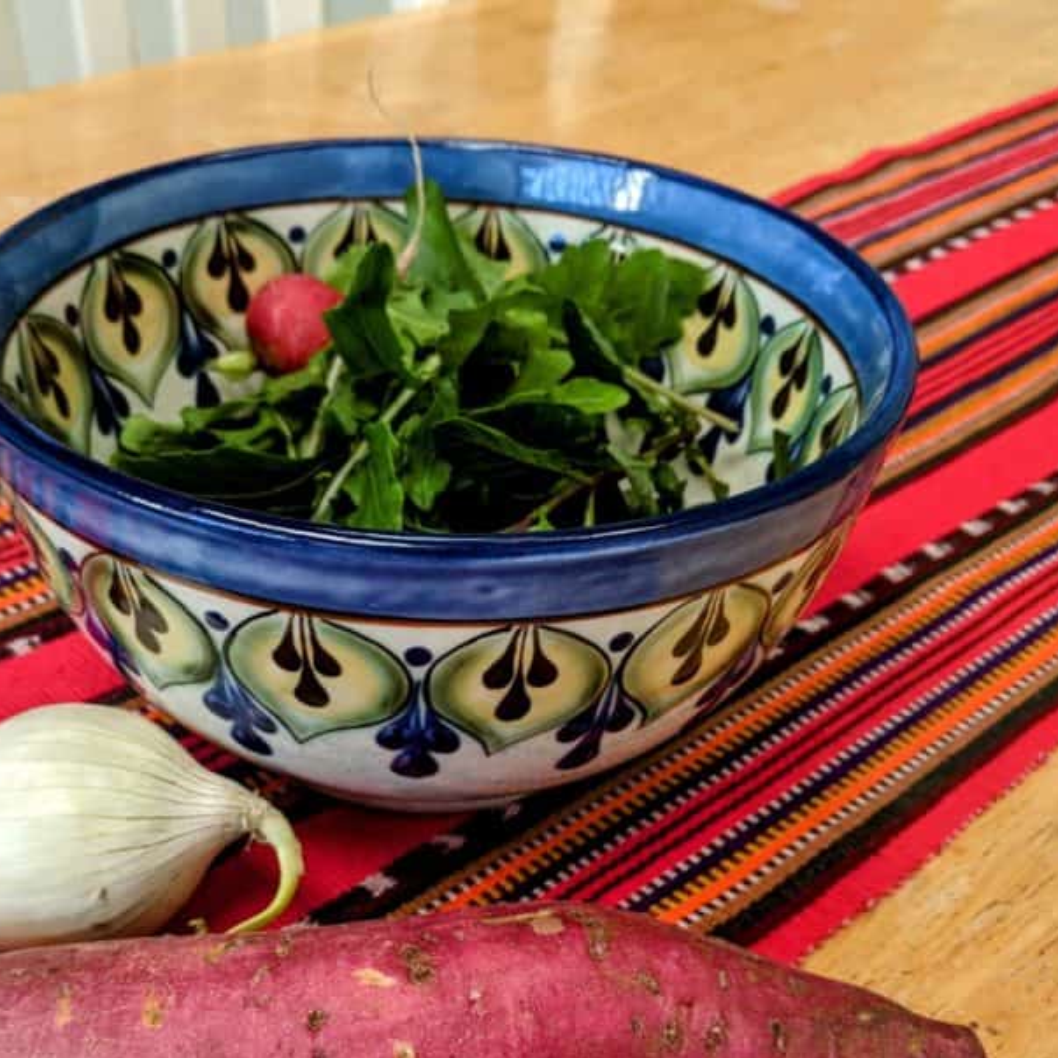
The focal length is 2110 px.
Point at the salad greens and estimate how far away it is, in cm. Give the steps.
Location: (455, 397)
Edge pixels: (121, 451), (676, 332)
Size in the image = √((676 - 121)² + (451 - 332)²) = 568 px
Physical size ≈ 14.9 cm
Distance from the camera = focal length · physical size / size in the image = 2110 · 14.9 / 568 = 55.4 cm
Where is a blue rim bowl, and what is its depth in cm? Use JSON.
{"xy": [436, 557], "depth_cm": 44.9}
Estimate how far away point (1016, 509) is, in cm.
71.1
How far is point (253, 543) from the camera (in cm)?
45.3
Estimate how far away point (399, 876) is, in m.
0.55
